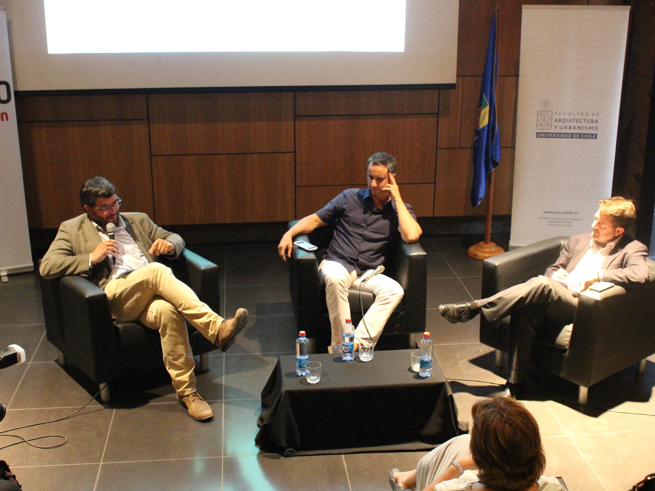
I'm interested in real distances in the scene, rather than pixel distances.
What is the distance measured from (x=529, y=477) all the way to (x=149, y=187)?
4663 millimetres

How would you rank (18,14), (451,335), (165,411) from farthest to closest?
1. (18,14)
2. (451,335)
3. (165,411)

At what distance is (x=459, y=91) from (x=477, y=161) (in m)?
0.63

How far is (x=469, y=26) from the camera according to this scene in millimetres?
5806

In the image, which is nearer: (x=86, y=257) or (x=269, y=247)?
(x=86, y=257)

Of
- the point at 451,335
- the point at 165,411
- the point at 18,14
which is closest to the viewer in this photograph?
the point at 165,411

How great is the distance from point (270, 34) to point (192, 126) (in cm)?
99

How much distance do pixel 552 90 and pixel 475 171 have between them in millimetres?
892

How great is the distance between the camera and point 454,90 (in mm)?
5964

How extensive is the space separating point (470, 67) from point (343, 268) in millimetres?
2706

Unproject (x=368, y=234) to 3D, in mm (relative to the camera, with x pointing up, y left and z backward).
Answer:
(66, -248, -4254)

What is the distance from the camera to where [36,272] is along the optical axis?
560 centimetres

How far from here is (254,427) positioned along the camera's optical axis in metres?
3.44

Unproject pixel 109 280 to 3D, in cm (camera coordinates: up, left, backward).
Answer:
(-18, 116, -375)

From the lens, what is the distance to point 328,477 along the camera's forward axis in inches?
121

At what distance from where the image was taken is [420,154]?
20.0ft

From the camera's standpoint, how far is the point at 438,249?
6.12 m

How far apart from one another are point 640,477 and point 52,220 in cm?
483

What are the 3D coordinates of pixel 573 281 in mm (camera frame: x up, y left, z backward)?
(-193, -1310, -3725)

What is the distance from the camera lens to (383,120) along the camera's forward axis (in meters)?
5.98

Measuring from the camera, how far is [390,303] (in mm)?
3907

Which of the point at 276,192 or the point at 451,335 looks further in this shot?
the point at 276,192

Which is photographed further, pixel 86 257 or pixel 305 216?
pixel 305 216
